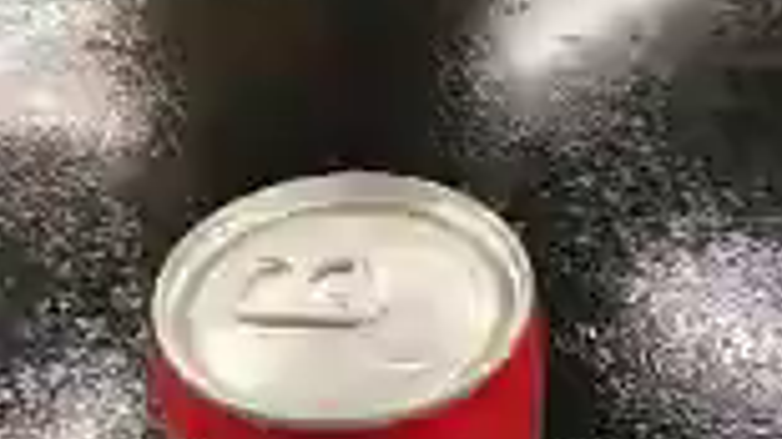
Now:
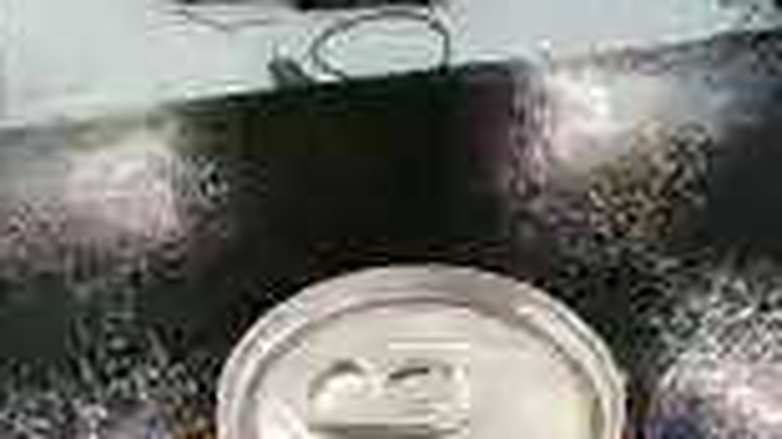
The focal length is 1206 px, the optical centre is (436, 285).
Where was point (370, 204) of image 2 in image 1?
[292, 87]
